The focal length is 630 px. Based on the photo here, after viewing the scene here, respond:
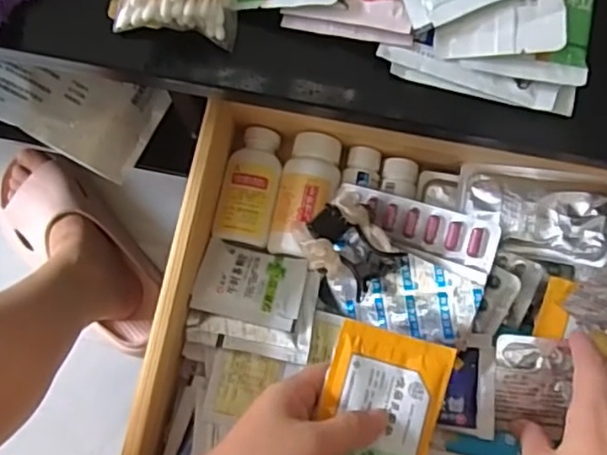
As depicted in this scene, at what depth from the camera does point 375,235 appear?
0.420 meters

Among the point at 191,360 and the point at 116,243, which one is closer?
the point at 191,360

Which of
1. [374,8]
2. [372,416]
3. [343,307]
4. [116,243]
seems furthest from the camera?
[116,243]

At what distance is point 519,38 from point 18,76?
0.370m

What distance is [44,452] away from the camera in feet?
2.075

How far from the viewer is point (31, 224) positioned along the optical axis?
66.2 centimetres

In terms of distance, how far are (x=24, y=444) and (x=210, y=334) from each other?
303mm

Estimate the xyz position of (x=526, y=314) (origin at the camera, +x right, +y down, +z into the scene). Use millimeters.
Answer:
(155, 60, 454)

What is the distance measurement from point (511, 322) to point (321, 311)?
0.134 m

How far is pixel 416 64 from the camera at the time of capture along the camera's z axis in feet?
1.052

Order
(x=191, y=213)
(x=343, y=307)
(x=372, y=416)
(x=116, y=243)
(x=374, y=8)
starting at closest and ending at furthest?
(x=374, y=8), (x=372, y=416), (x=191, y=213), (x=343, y=307), (x=116, y=243)

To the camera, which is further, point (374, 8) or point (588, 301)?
point (588, 301)

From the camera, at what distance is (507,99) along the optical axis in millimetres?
321

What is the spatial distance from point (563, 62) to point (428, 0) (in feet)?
0.238

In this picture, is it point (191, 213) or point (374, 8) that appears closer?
point (374, 8)

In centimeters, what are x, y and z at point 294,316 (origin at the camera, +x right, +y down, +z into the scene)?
(-0.7, 6.1, 44.5)

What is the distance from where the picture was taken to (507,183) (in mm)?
453

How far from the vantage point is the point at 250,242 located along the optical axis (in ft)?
1.550

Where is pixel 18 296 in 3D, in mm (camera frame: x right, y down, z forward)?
(-225, 54, 490)

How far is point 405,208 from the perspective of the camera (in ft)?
1.497

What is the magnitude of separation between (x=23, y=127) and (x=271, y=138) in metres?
0.198

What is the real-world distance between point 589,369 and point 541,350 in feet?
0.138

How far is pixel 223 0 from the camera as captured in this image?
1.049 ft
